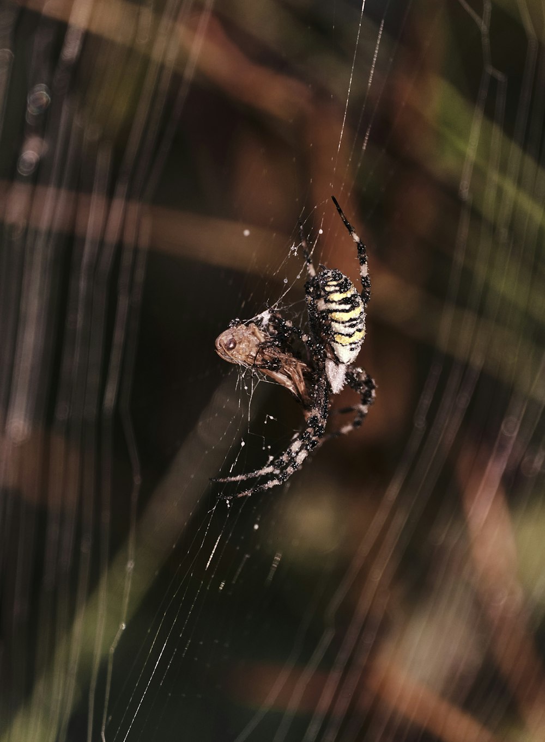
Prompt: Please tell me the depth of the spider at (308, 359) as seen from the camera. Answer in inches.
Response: I'd estimate 3.7 in.

